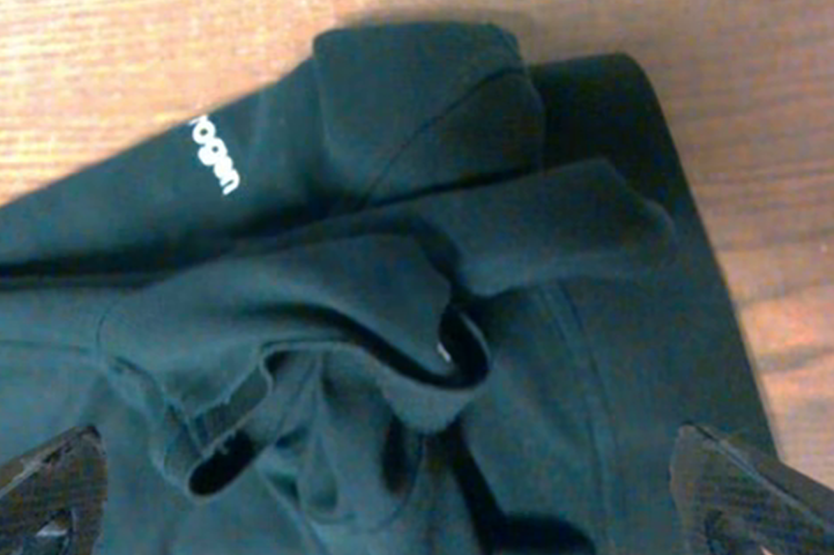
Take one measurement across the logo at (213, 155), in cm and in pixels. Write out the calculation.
Actual size ≈ 3.8 cm
Endpoints: (195, 118), (232, 192)
Apparent size = √((232 - 195)² + (192 - 118)²) = 83 px
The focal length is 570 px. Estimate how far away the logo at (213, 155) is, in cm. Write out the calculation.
Depth = focal length · actual size / apparent size = 570 · 3.8 / 83 = 26.1 cm
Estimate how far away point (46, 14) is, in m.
0.274
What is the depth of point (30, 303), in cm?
25.5
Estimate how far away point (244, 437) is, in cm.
21.8
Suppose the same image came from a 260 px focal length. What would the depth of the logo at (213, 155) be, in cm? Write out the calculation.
Depth = focal length · actual size / apparent size = 260 · 3.8 / 83 = 11.9 cm
